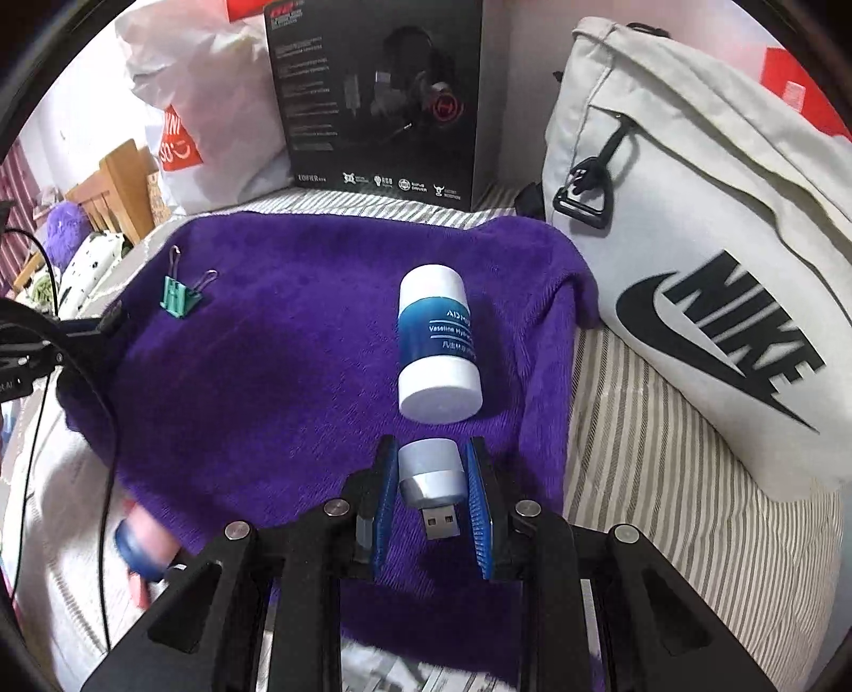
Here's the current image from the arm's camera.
Input: Width of the white bottle please.
Output: About 3.3 centimeters
Input: Estimate how far from the lens the white bottle is.
Output: About 12.8 centimeters
